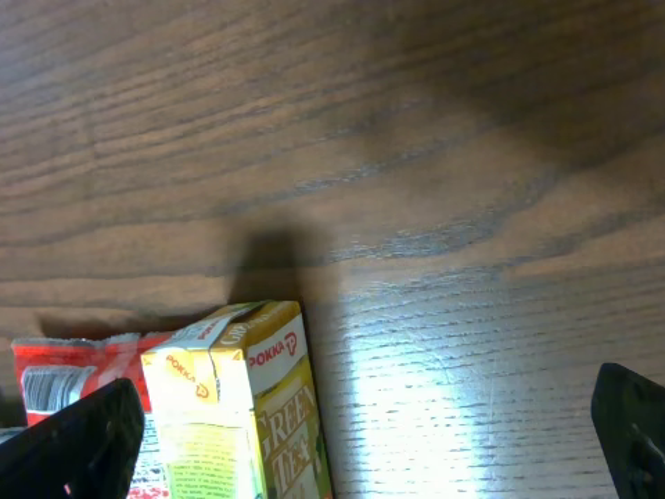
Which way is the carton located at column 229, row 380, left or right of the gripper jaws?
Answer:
Relative to the gripper, the carton is on the left.
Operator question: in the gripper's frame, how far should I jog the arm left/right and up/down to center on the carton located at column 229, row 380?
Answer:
To center the carton located at column 229, row 380 on the tool axis, the gripper moves 4.0 centimeters left and 2.6 centimeters down.
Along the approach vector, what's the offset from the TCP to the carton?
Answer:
Along the gripper's pointing direction, the carton lies ahead of the fingertips by 3.9 centimeters.
